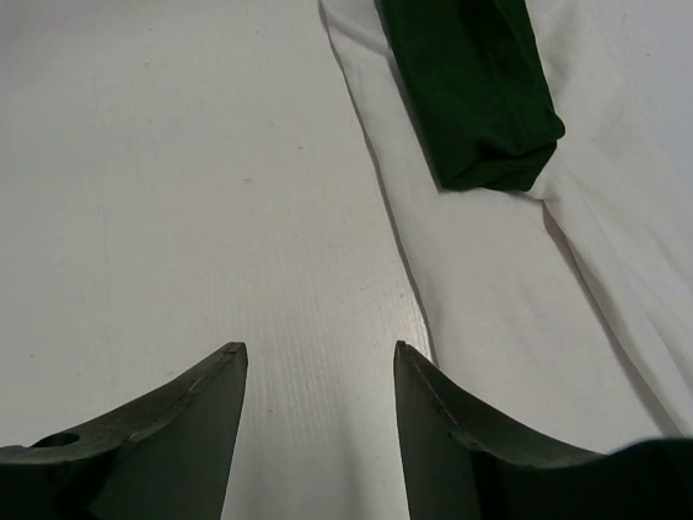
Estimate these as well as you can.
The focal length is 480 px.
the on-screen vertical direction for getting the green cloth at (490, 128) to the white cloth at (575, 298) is down
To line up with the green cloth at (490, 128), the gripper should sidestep right.
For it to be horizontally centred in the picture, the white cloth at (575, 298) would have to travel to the left.
